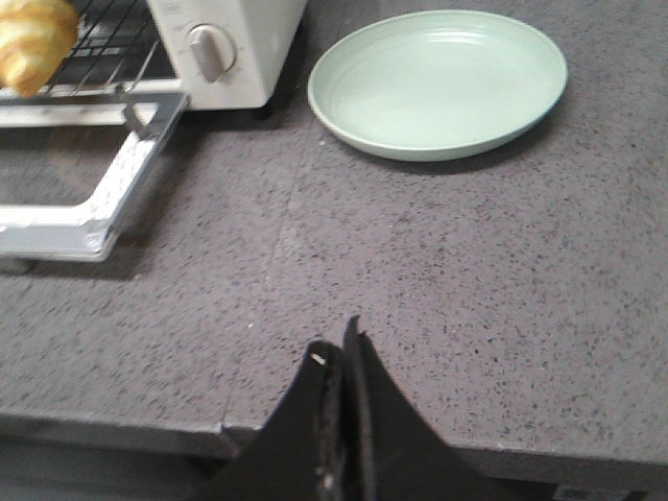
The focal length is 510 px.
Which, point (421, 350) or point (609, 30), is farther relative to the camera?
point (609, 30)

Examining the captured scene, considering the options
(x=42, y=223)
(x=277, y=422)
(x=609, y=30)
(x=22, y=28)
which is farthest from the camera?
(x=609, y=30)

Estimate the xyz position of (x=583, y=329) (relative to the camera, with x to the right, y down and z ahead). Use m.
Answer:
(0.132, 0.047, 0.271)

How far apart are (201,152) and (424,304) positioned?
231 millimetres

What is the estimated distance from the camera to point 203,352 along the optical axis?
0.969 feet

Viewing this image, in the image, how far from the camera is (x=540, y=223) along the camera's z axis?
323mm

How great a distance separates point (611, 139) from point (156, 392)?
0.340 meters

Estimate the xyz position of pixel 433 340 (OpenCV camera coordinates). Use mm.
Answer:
(56, 55, 279)

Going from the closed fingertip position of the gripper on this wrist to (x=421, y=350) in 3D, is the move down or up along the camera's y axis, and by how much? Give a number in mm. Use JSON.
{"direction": "down", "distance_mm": 28}

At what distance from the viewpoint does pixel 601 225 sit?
315 mm

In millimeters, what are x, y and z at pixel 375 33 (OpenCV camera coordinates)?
(40, -186, 469)

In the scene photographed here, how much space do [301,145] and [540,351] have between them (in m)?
0.236

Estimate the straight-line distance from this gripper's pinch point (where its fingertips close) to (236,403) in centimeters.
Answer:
17.3

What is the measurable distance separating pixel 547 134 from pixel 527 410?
0.215 m

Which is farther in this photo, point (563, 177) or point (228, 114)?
point (228, 114)

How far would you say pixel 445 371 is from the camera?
0.266m

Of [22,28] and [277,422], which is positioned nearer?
[277,422]

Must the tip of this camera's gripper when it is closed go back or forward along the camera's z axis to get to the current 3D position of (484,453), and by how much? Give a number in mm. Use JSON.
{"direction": "forward", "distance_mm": 124}

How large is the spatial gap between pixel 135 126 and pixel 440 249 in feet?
0.765

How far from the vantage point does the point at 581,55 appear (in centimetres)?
43.7

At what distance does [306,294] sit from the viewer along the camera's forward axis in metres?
0.312

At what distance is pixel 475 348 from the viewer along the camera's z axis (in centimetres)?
27.2

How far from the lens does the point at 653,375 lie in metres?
0.249

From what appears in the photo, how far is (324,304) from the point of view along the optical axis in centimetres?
30.6

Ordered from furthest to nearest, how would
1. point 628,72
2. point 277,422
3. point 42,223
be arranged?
point 628,72
point 42,223
point 277,422

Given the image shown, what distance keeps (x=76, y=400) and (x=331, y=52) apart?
13.04 inches

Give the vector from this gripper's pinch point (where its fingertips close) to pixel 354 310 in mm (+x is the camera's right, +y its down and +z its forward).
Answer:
(11, 10, 183)
